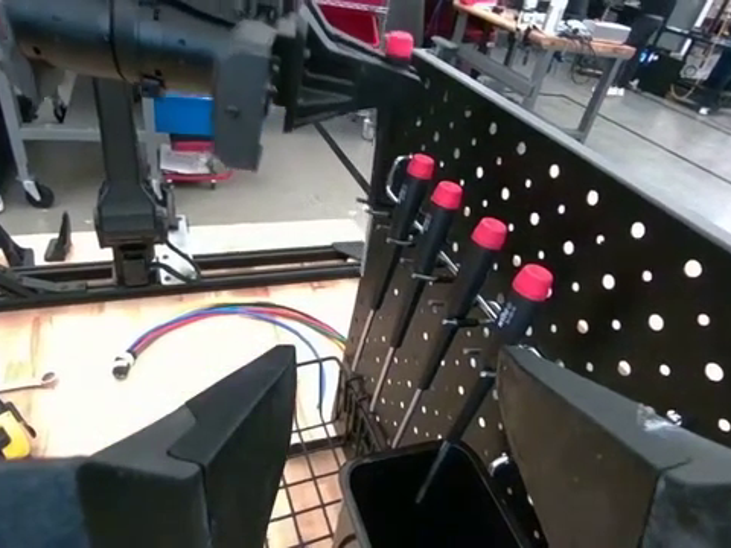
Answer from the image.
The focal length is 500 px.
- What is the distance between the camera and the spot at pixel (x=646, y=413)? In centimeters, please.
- 7.4 centimeters
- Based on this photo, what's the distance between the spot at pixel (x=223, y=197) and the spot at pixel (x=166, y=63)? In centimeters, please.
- 254.8 centimeters
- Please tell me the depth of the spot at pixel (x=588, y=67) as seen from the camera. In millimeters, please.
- 4550 millimeters
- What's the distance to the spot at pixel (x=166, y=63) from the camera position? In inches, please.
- 9.5 inches
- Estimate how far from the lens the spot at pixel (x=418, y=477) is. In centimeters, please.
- 28.5 centimeters
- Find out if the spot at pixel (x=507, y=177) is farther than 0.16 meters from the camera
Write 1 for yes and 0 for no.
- 1
